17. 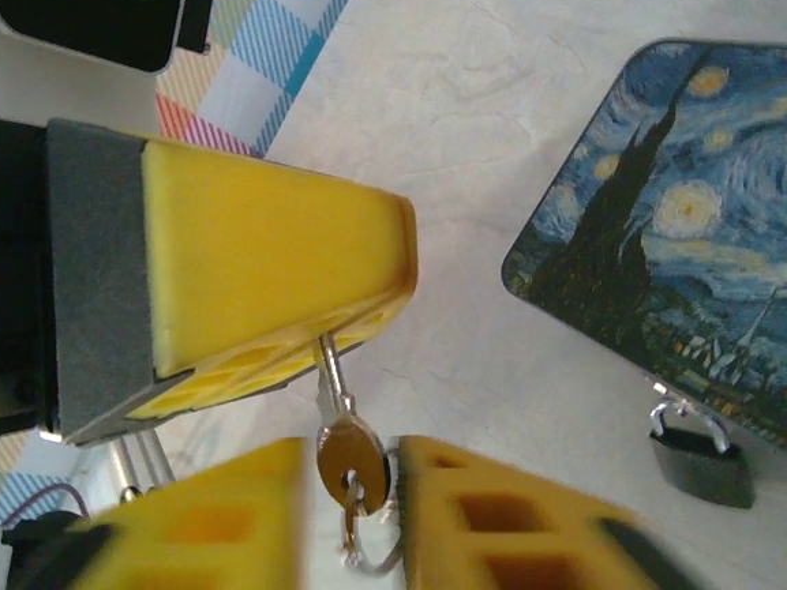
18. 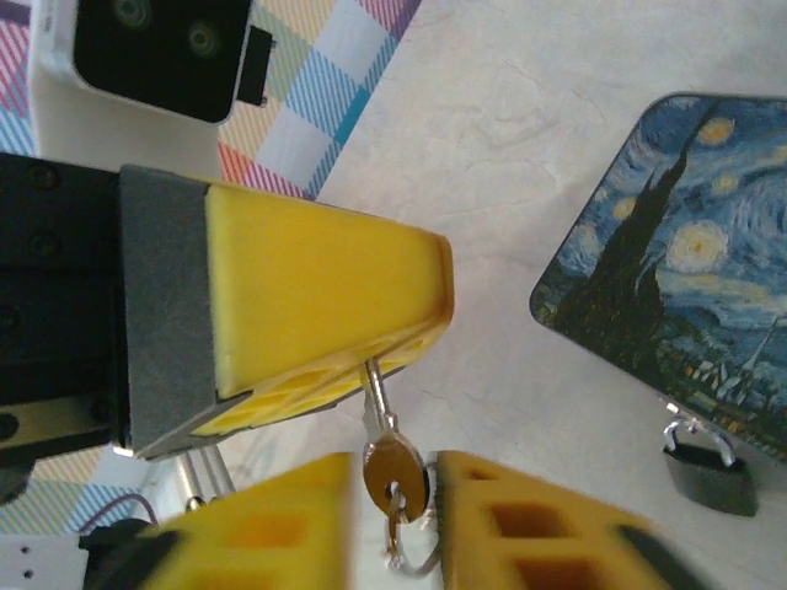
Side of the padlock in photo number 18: right.
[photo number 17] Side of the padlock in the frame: right.
